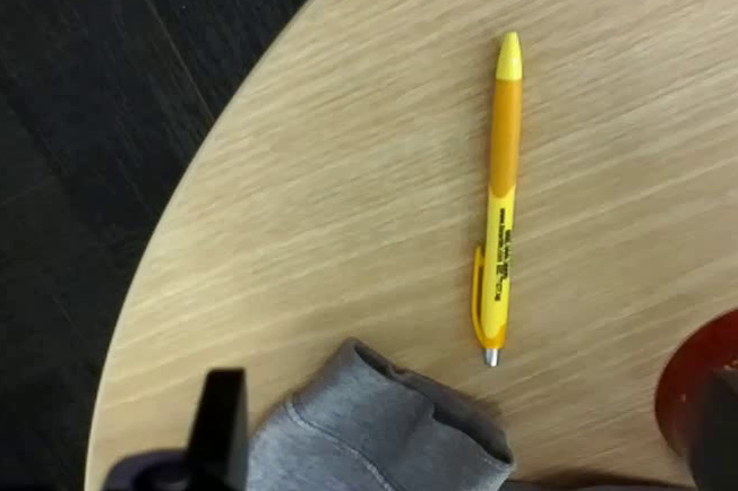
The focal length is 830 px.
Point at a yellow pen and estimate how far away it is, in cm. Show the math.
Location: (494, 253)
Endpoints: (486, 363), (508, 33)
Size in the image = sqrt((508 - 486)**2 + (363 - 33)**2) = 331 px
Real size ~ 13.7 cm
Distance from the camera = focal length * real size / size in the image = 830 * 13.7 / 331 = 34.4 cm
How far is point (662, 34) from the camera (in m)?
0.301
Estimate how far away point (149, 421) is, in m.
0.387
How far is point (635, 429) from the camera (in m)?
0.378
